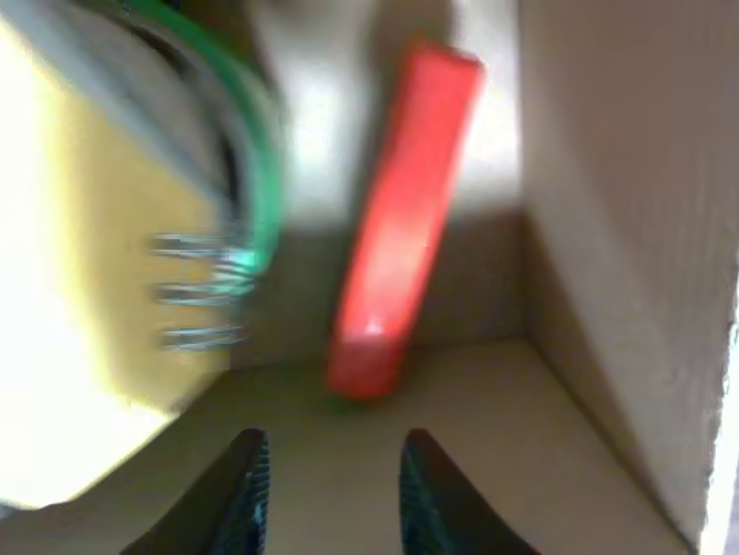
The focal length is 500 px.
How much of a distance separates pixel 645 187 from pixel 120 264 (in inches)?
4.09

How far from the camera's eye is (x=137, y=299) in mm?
90

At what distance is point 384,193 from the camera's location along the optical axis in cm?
14.2

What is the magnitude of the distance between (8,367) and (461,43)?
15.4 cm

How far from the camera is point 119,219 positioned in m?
0.085

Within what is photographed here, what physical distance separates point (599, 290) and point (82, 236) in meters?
0.121

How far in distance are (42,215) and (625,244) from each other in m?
0.119

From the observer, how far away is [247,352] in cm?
19.6

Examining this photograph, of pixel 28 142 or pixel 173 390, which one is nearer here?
pixel 28 142

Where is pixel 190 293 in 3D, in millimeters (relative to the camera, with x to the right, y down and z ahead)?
(-35, 3, 95)

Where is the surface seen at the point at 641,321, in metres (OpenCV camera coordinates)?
(0.060, 0.010, 0.116)

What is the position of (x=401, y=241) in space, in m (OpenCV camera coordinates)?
(0.009, -0.010, 0.145)

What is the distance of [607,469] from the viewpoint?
0.426 feet

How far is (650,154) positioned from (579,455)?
0.257ft

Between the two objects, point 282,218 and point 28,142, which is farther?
point 282,218

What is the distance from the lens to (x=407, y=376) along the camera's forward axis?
0.181 metres

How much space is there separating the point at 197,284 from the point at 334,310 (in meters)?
0.100

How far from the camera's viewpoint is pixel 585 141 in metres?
0.129

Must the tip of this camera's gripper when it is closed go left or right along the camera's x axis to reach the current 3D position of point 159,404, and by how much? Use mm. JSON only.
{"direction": "left", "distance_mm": 34}

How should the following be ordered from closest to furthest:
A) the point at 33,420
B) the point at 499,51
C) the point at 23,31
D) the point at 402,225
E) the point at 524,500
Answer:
the point at 23,31, the point at 33,420, the point at 524,500, the point at 402,225, the point at 499,51

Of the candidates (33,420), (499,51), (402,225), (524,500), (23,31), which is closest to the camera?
(23,31)

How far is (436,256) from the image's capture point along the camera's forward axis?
0.188 metres

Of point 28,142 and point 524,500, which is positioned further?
point 524,500

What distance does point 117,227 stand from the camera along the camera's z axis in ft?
0.279

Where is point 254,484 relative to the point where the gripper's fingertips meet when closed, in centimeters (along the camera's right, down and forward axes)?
(-1.1, 0.1, -1.1)

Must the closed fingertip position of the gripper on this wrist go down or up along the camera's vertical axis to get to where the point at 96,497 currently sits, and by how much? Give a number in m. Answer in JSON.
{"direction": "down", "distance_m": 0.028}

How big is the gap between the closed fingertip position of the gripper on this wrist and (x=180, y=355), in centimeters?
3.5
